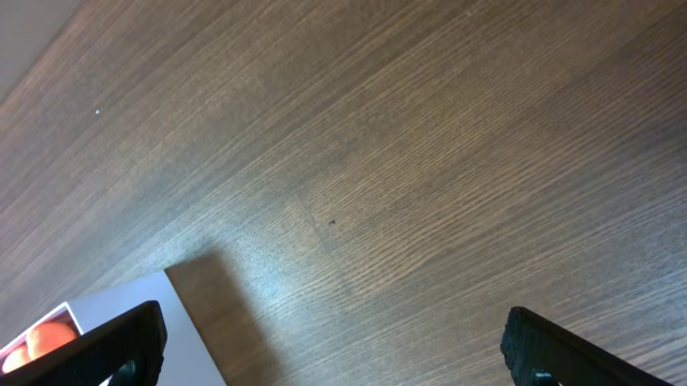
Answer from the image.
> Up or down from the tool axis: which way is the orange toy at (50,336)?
Down.
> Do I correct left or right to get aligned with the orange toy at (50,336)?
Left.
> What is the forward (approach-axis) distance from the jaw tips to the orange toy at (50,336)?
12.2 centimetres.
